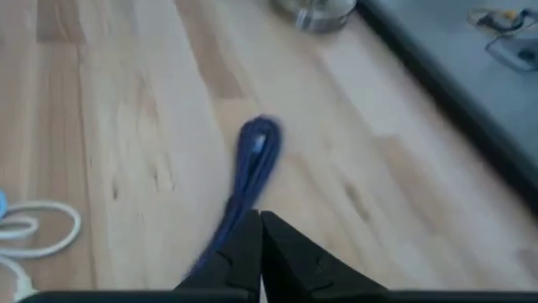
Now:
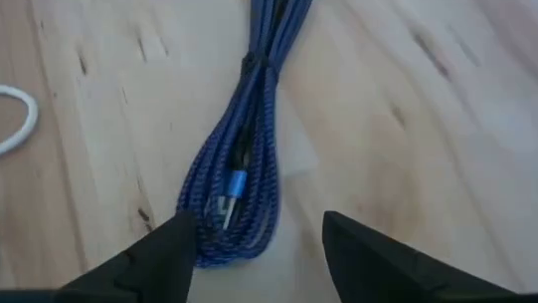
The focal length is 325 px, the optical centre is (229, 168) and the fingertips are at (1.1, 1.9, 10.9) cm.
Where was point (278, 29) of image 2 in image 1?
[251, 181]
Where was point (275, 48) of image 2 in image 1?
[249, 194]
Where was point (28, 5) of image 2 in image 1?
[82, 145]
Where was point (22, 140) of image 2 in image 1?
[67, 244]
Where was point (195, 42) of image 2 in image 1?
[193, 180]
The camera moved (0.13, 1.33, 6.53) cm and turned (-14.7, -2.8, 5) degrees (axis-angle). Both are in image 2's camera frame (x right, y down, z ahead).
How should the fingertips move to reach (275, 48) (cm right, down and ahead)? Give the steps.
Match in image 1: (249, 194)
Lens distortion: small
Without the rotation = (249, 194) rotated by (14.7, 2.8, -5) degrees = (264, 107)
Shift in y = 107 - 48 = 59 px
Pixels from centre = 107 - 168 = -61 px
Depth = (focal length * move down - pixels from centre * move ahead) / shift = (325 * 1.33 - (-61) * 6.53) / 59 = (432.25 - (-398.33)) / 59 = 830.58 / 59 = 14.1 cm
Right of the camera = (x - centre x) * depth / focal length = (275 - 229) * 14.1 / 325 = 2.0 cm
Down from the camera = (y - centre y) * depth / focal length = (48 - 168) * 14.1 / 325 = -5.2 cm
Offset = (right, down, depth) - fingertips = (2.0, -5.2, 14.1) - (1.1, 1.9, 10.9) = (0.9, -7.1, 3.2) cm
If I closed now, would that point be between the fingertips? no
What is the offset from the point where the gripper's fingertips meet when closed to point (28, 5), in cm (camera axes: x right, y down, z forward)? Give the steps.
Match in image 1: (82, 145)
Lens distortion: small
Without the rotation = (82, 145) rotated by (14.7, 2.8, -5) degrees = (89, 72)
Shift in y = 72 - 5 = 67 px
Pixels from centre = 72 - 168 = -96 px
Depth = (focal length * move down - pixels from centre * move ahead) / shift = (325 * 1.33 - (-96) * 6.53) / 67 = (432.25 - (-626.88)) / 67 = 1059.13 / 67 = 15.8 cm
Right of the camera = (x - centre x) * depth / focal length = (28 - 229) * 15.8 / 325 = -9.8 cm
Down from the camera = (y - centre y) * depth / focal length = (5 - 168) * 15.8 / 325 = -7.9 cm
Offset = (right, down, depth) - fingertips = (-9.8, -7.9, 15.8) - (1.1, 1.9, 10.9) = (-10.9, -9.8, 4.9) cm
If I closed now, would that point be between the fingertips? no
